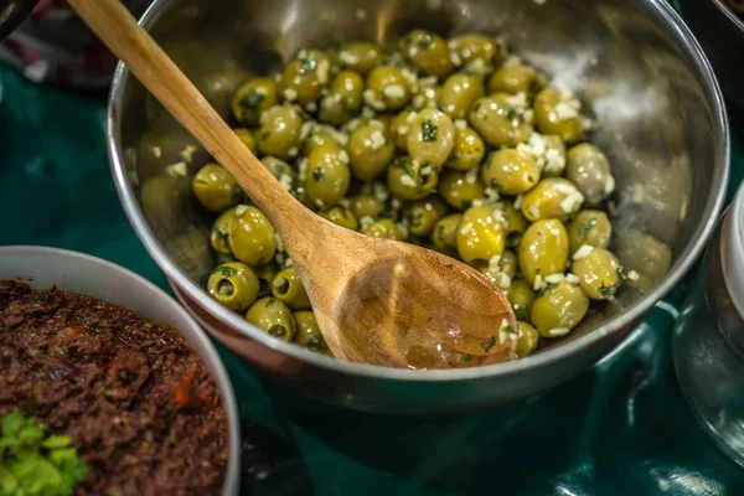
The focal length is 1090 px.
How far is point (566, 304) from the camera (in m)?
0.428
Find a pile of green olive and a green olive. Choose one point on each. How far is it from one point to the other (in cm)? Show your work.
Pile of green olive: at (420, 179), depth ~ 45.0 cm
Green olive: at (543, 249), depth ~ 43.7 cm
Offset in the image plane ~ 5.7 cm
Depth offset = 45.0 - 43.7 = 1.3 cm
Total distance = sqrt(offset in the image plane**2 + depth offset**2) = sqrt(5.7**2 + 1.3**2) = 5.8 cm
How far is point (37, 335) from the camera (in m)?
0.393
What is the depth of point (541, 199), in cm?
44.8
